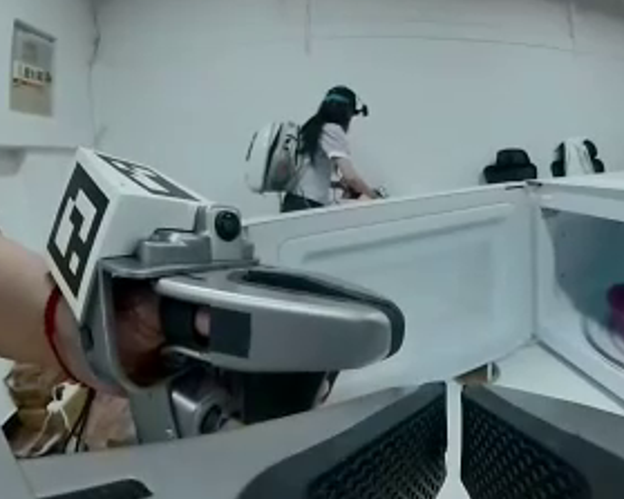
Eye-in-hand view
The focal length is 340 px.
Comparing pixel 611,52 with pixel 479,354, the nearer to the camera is pixel 479,354.
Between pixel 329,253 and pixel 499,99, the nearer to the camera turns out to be pixel 329,253.
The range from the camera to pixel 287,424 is eight centimetres.
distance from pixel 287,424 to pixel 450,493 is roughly twenty-nine centimetres
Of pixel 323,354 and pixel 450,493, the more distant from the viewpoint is pixel 450,493.
